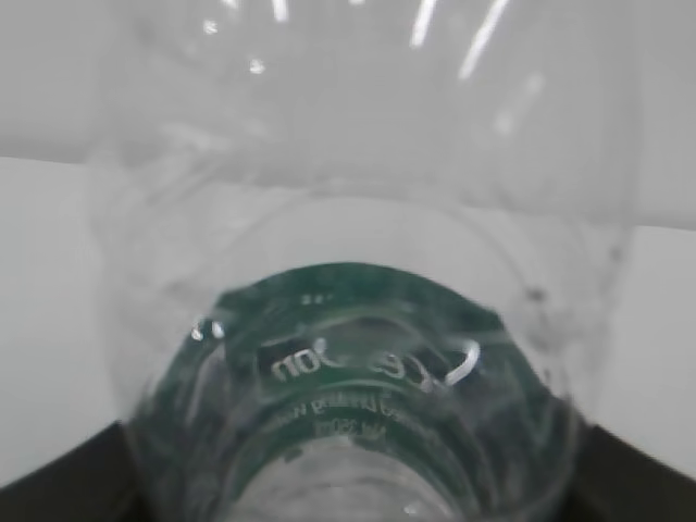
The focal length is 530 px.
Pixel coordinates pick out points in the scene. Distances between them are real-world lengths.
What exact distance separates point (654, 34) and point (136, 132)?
32.0 cm

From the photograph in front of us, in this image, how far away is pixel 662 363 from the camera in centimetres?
21.9

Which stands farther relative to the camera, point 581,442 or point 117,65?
point 117,65

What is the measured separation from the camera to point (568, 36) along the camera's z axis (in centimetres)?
29.8

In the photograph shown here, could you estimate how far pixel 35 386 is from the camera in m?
0.195

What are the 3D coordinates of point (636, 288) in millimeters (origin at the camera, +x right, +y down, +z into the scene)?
(140, 24, 264)

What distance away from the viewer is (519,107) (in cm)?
32.7

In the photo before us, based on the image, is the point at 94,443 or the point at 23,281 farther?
the point at 23,281

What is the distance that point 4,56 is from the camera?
1.126 ft

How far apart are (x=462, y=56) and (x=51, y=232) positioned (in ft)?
0.815

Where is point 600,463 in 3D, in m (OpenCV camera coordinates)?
(0.033, 0.029, 0.071)

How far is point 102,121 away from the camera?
1.190 feet

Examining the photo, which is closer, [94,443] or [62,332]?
[94,443]

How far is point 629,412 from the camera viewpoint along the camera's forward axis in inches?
7.75

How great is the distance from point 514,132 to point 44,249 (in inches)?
10.81

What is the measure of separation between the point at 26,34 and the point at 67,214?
5.00 inches

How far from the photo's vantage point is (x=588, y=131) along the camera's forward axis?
327mm

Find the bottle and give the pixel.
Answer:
(348,358)
